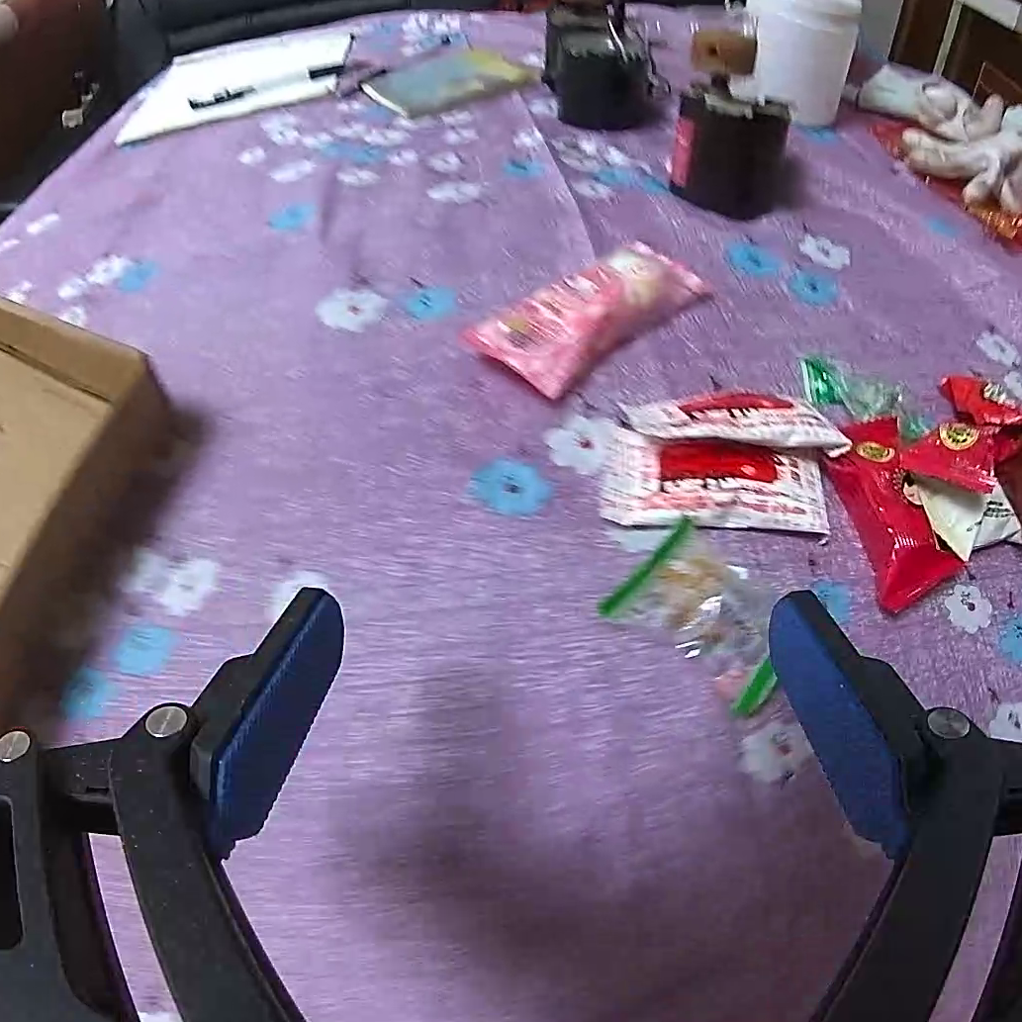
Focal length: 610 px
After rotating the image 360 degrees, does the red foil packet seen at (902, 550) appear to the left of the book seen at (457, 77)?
No.
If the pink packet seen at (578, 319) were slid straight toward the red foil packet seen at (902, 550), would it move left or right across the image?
Right.
